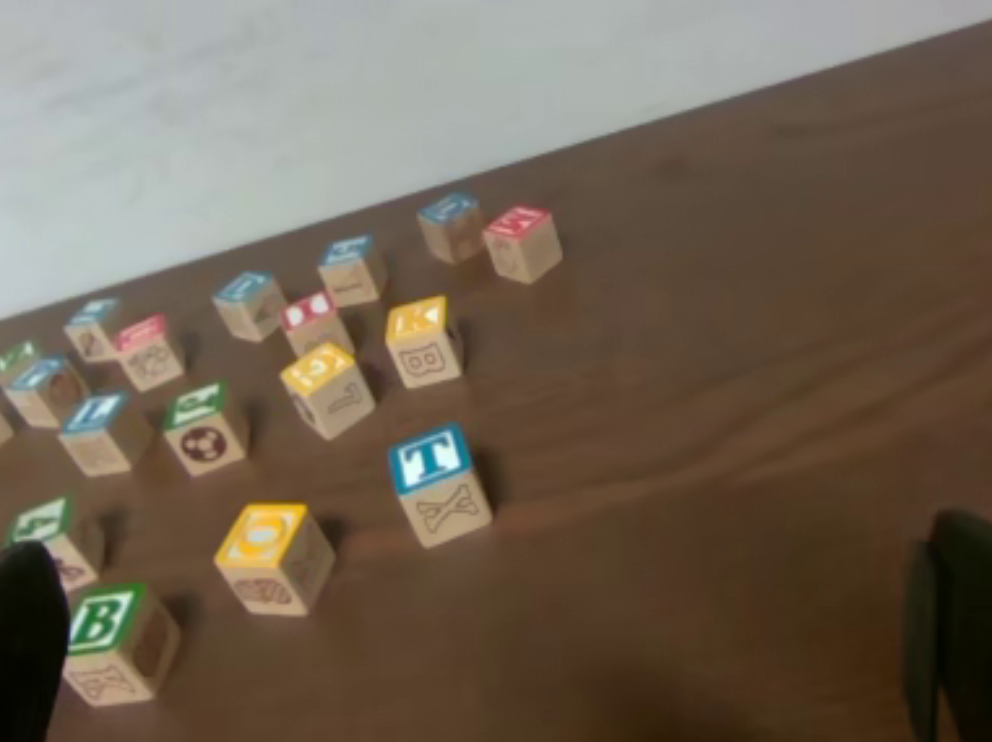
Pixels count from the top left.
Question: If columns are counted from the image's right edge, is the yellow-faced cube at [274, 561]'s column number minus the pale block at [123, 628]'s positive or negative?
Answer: negative

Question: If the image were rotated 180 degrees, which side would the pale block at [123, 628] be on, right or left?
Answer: right

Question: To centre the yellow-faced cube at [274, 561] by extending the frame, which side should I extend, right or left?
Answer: left

